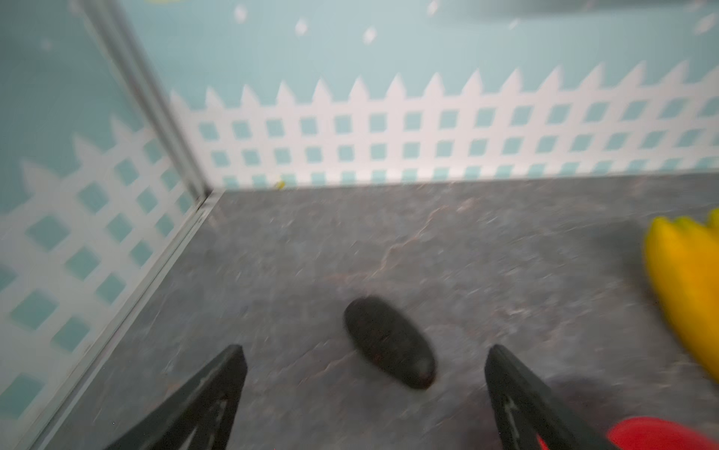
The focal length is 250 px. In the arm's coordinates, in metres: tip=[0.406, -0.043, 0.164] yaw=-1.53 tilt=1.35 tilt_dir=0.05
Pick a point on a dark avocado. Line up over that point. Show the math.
Dark avocado: pixel (389, 343)
Where the gripper would land: below the image
Offset right in the image ≈ 0.018 m
Offset up in the image ≈ 0.060 m
Image right, in the arm's axes = (cos(yaw), sin(yaw)) = (cos(-1.53), sin(-1.53)) = (0.041, -0.999)
Image up, in the arm's axes = (-sin(yaw), cos(yaw)) = (0.999, 0.041)
Move = offset right * image right + offset up * image up = 0.018 * (0.041, -0.999) + 0.060 * (0.999, 0.041) = (0.061, -0.016) m
Goal = tip + move = (0.406, -0.043) + (0.061, -0.016) = (0.467, -0.059) m
Distance to move = sqrt(0.061^2 + (-0.016)^2) = 0.063 m
Already lined up (within 0.02 m)? 0.063 >= 0.02, so no
